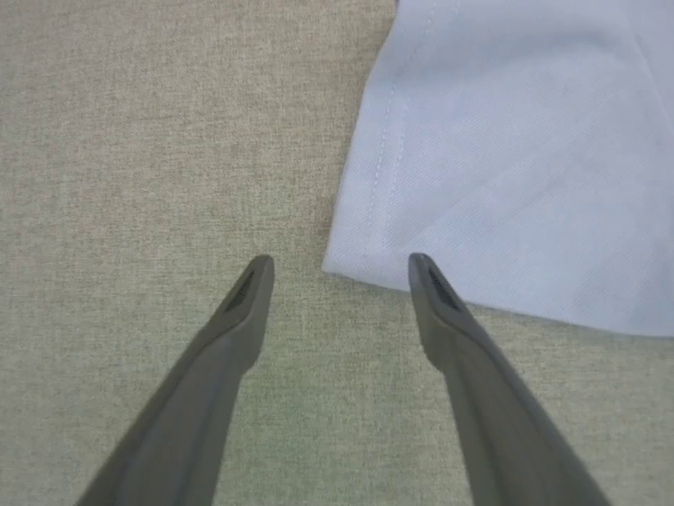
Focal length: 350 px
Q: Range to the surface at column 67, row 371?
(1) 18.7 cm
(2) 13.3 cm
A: (2) 13.3 cm
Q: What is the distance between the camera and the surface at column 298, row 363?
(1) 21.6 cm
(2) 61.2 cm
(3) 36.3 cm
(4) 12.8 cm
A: (4) 12.8 cm
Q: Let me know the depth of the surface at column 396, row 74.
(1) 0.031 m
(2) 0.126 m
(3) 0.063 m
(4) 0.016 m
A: (2) 0.126 m
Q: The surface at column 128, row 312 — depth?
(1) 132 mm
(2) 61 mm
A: (1) 132 mm
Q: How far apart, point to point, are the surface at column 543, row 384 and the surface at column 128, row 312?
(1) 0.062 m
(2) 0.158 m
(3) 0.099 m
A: (2) 0.158 m
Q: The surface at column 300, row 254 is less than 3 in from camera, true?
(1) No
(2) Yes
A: (1) No
